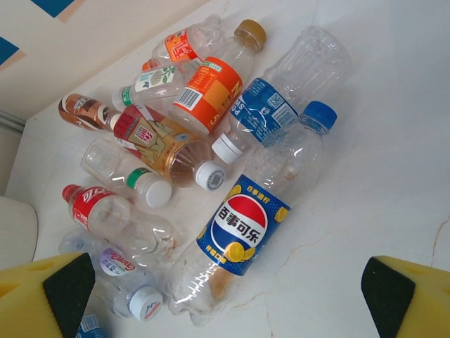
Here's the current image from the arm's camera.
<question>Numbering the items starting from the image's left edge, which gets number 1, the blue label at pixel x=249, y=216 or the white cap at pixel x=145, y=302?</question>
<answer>The white cap.</answer>
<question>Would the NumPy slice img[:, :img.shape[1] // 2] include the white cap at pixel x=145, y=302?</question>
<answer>Yes.</answer>
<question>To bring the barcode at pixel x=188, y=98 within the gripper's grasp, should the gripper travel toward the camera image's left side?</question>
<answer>Yes.</answer>
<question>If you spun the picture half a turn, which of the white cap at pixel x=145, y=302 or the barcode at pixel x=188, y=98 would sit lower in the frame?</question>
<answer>The barcode.</answer>
